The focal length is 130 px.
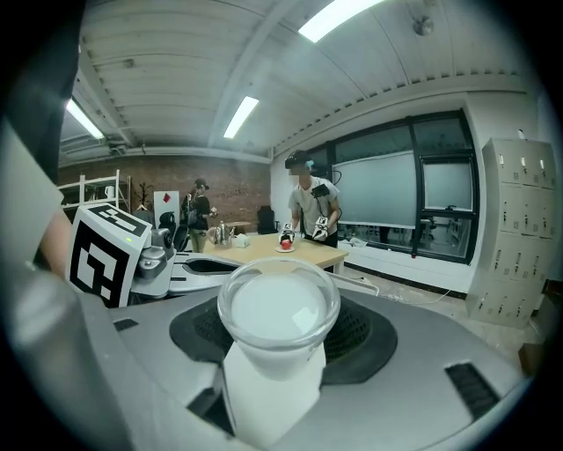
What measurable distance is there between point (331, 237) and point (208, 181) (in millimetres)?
3298

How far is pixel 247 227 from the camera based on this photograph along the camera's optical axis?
3.93m

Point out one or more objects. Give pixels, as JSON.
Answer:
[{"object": "cup", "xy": [279, 311]}]

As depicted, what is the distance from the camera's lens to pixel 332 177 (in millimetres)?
2723

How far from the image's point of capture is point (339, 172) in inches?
98.79

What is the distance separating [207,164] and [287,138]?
2200 millimetres

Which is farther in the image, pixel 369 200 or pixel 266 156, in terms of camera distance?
pixel 266 156

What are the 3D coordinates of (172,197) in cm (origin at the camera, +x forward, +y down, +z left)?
(225.7, -50.7, 224.7)

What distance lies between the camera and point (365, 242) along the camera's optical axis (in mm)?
2180

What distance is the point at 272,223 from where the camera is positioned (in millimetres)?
4092

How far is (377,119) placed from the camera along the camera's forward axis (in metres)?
1.61

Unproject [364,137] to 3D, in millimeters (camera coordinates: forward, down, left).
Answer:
(2075, -1633, -1586)

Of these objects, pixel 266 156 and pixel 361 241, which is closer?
pixel 361 241

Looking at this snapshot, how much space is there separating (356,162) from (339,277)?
2.52 meters

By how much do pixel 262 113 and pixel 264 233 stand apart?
2969 millimetres

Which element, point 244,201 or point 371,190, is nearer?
point 371,190

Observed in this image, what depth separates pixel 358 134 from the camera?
2.11m

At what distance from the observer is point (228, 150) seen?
3274 mm
